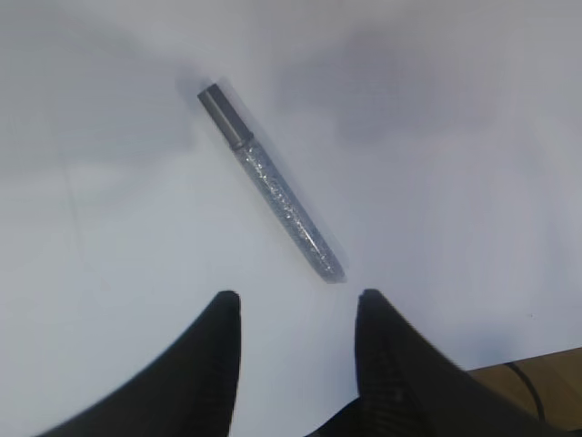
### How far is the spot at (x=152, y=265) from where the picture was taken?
About 9.5 inches.

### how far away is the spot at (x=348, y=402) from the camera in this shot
Roughly 11.4 inches.

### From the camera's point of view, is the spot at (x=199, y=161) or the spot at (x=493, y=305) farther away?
The more distant is the spot at (x=493, y=305).

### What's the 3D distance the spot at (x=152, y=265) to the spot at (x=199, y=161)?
Somewhere around 2.4 inches.

